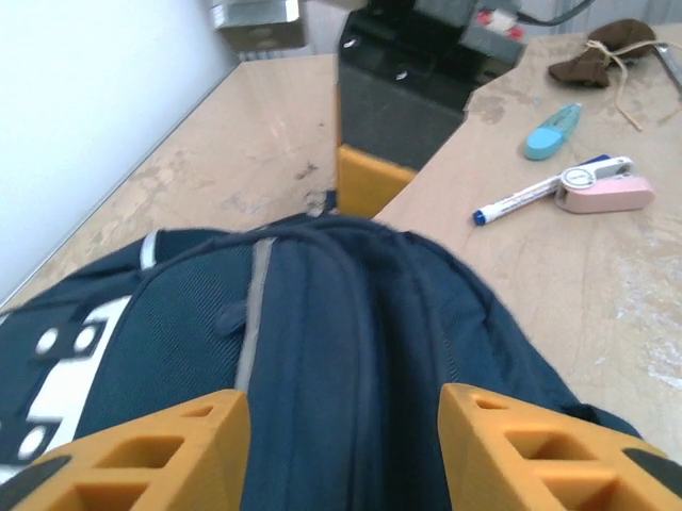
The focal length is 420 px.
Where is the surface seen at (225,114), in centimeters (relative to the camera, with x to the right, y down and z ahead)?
(-17.3, -21.8, 64.3)

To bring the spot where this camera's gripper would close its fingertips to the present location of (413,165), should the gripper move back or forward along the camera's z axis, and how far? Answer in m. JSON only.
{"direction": "forward", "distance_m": 0.079}

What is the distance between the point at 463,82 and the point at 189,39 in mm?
746

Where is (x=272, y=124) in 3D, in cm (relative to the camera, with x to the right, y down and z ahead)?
(-9.1, -18.5, 58.6)

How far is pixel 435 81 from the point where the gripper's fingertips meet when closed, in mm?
128

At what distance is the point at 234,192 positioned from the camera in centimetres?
49.4

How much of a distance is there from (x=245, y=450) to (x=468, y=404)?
0.161 feet

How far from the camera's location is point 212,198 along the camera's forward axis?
1.622 feet

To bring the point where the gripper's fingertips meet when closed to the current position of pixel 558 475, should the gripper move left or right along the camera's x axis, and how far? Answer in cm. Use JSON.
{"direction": "right", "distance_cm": 2.9}

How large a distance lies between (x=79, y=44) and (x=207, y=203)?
1.057 ft

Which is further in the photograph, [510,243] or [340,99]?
[510,243]

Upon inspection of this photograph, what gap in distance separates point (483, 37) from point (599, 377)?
0.720ft

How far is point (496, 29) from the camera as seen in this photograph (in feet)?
0.488

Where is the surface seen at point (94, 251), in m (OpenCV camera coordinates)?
(-0.281, -0.004, 0.480)

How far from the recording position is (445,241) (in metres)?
0.365

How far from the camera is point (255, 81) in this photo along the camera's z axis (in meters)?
0.701

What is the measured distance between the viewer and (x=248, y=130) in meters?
0.588

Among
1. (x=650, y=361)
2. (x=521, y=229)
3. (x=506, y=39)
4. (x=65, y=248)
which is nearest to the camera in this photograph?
(x=506, y=39)

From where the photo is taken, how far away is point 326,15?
0.723 metres

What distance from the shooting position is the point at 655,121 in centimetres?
40.4

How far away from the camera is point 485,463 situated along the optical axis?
0.215 feet

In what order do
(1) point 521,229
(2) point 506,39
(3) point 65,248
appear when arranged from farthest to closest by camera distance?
1. (3) point 65,248
2. (1) point 521,229
3. (2) point 506,39

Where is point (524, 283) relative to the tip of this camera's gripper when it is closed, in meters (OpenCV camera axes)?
(0.141, -0.013, 0.224)

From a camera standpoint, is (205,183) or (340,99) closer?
(340,99)

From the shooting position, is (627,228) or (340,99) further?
(627,228)

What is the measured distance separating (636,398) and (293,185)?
0.362m

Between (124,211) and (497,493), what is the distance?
1.813 feet
